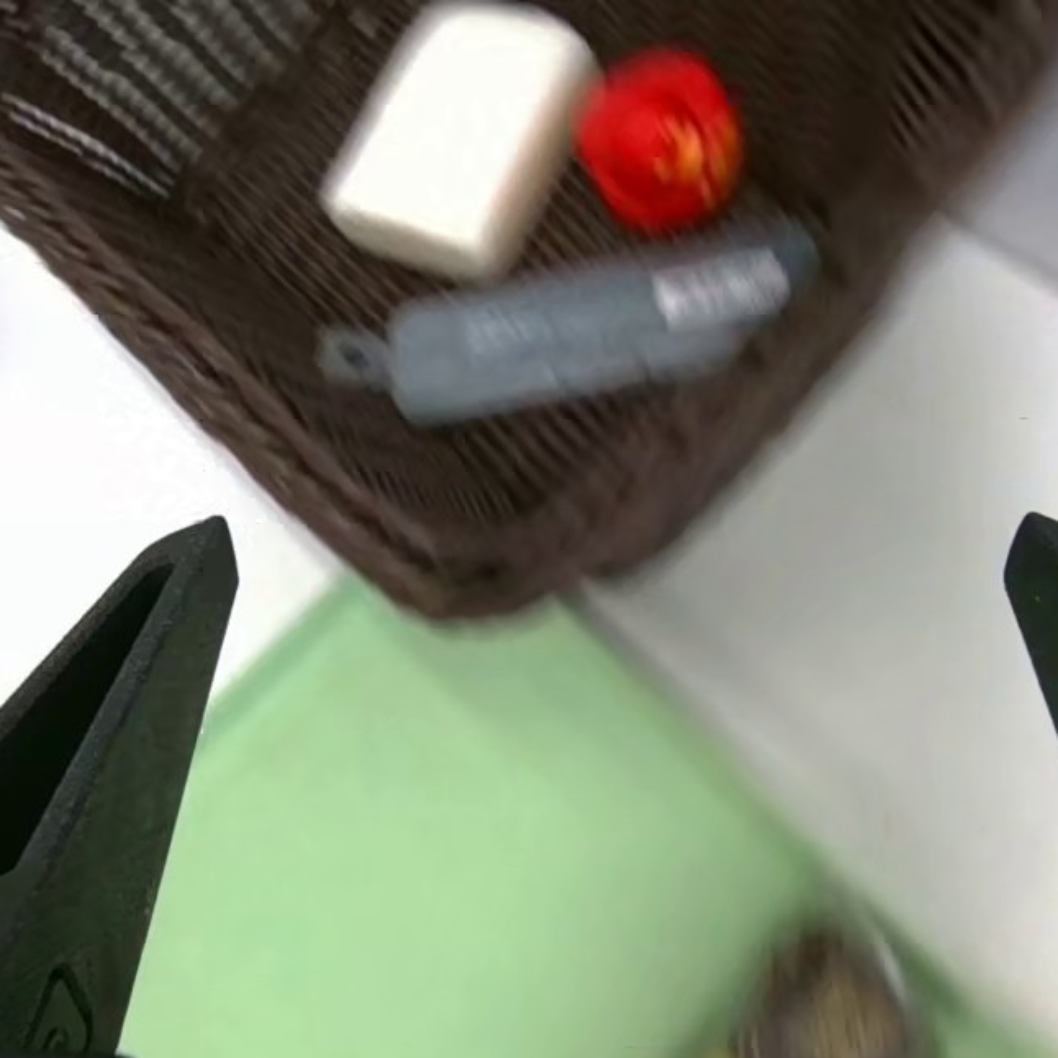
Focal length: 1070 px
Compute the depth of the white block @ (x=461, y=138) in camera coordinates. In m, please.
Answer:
Roughly 0.326 meters
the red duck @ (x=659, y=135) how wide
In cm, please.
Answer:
Roughly 4.6 centimeters
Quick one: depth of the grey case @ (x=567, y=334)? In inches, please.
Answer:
Roughly 11.9 inches
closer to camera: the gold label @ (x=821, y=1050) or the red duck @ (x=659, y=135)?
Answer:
The gold label
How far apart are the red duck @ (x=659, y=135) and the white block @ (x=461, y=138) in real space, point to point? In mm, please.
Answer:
Roughly 61 millimeters
